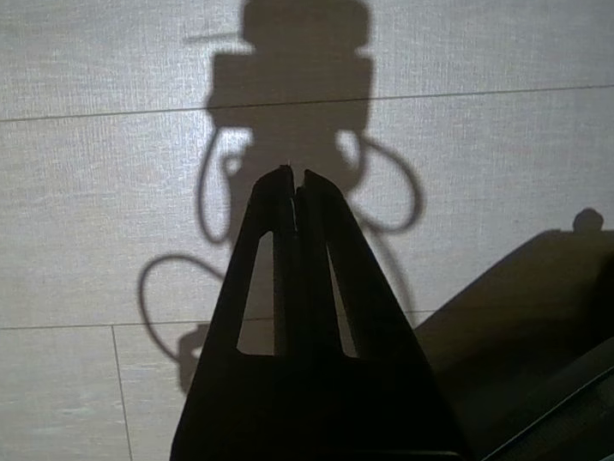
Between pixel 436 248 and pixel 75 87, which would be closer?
pixel 75 87

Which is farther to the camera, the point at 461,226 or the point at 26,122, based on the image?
the point at 461,226

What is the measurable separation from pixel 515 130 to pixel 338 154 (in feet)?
0.497

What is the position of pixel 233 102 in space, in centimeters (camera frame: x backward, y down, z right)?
(-46.7, -10.9, -6.3)

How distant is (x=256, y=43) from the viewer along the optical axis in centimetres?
45.4

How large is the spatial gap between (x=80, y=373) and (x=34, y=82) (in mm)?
280

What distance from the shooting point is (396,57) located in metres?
0.467

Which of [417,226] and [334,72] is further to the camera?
[417,226]

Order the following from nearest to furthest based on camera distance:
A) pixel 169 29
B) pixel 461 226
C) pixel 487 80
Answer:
pixel 169 29
pixel 487 80
pixel 461 226

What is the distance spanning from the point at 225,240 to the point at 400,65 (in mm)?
213

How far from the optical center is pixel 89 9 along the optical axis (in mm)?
434

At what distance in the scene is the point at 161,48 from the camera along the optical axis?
1.470ft

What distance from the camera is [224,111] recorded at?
18.42 inches

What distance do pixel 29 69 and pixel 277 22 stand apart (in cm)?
21.2

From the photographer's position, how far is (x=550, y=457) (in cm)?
32.8

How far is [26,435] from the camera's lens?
1.812ft

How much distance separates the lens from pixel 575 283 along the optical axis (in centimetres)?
54.2

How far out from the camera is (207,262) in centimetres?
50.9

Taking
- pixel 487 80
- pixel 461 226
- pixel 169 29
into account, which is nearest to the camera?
pixel 169 29

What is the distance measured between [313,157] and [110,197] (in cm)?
18.4

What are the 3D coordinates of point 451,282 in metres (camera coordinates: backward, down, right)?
(-0.533, 0.047, 0.131)

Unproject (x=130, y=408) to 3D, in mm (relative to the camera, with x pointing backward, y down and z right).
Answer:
(-550, 178, -177)

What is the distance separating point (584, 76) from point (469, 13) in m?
0.112
